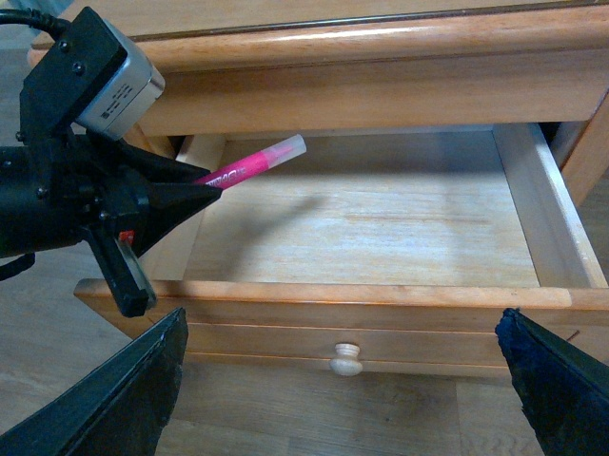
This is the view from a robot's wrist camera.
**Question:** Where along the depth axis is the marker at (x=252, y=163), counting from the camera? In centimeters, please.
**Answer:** That's 30 centimeters.

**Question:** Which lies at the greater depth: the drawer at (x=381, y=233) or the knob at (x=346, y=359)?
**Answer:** That would be the drawer.

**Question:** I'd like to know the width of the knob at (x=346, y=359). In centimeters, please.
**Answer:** It measures about 2 centimeters.

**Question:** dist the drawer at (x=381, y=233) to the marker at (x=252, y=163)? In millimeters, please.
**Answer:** approx 158 millimeters

